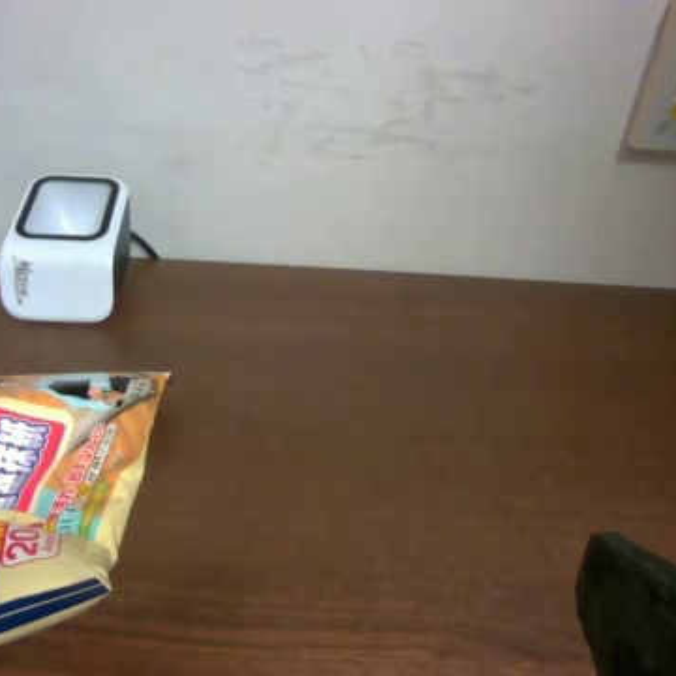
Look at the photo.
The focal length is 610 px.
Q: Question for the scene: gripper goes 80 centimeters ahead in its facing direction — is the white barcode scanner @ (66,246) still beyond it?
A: no
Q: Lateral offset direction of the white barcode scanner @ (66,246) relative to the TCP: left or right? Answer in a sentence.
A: In this image, the white barcode scanner @ (66,246) sits on the gripper's left.
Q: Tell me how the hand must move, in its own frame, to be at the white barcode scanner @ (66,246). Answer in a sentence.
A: The gripper should go 17.3 centimeters to the left, 6.3 centimeters down and 38.9 centimeters forward.
